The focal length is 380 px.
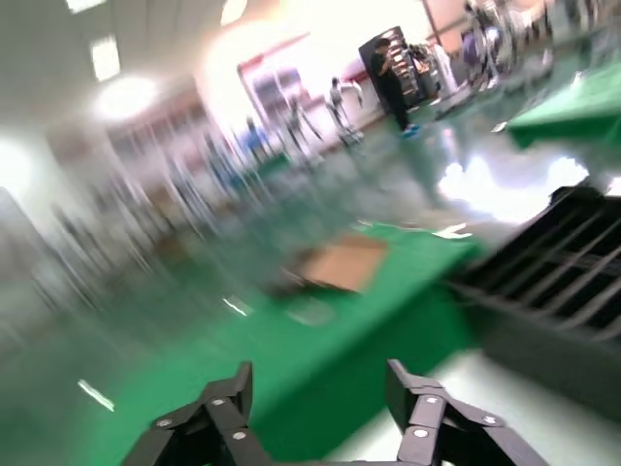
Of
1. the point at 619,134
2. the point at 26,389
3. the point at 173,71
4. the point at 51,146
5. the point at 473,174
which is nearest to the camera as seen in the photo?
the point at 619,134

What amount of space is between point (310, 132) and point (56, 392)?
225.86 inches

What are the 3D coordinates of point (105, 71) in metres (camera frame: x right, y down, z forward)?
(-3.185, -2.512, 5.927)

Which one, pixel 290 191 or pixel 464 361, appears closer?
pixel 464 361

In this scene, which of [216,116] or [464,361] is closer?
[464,361]

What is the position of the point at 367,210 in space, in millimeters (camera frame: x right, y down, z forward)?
(623, -220, 4009)

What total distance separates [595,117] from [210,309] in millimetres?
3258

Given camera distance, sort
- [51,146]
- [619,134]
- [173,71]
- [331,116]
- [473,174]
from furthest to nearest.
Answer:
[331,116] > [173,71] > [51,146] > [473,174] > [619,134]

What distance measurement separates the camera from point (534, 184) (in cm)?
278.1

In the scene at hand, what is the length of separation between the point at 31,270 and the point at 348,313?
6.55 m

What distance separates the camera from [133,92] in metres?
6.29

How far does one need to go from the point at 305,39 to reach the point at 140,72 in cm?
306.5

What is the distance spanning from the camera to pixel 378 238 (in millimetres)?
1285

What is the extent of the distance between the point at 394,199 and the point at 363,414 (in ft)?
10.44

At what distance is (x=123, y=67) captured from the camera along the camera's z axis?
6.18m

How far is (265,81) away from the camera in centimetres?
708.6

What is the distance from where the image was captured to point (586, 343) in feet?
1.33

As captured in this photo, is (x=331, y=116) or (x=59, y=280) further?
(x=331, y=116)

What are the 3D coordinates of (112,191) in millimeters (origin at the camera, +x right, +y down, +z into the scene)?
(-3228, -650, 6241)

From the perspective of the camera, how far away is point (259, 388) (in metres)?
0.89

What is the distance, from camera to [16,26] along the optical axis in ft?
15.80

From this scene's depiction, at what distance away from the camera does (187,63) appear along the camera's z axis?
21.527ft

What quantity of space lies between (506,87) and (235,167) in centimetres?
465.1
